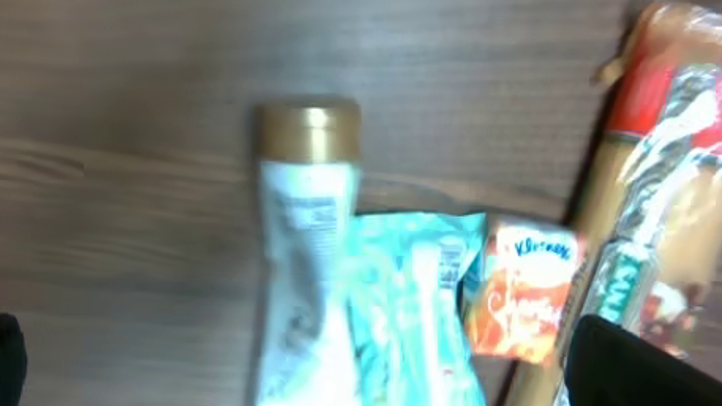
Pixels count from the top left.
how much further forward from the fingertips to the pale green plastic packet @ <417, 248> 14.9 cm.
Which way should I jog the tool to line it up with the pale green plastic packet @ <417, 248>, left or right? Right.
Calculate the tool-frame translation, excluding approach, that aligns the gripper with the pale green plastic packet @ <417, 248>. Right by 6.8 cm, then down by 8.5 cm.
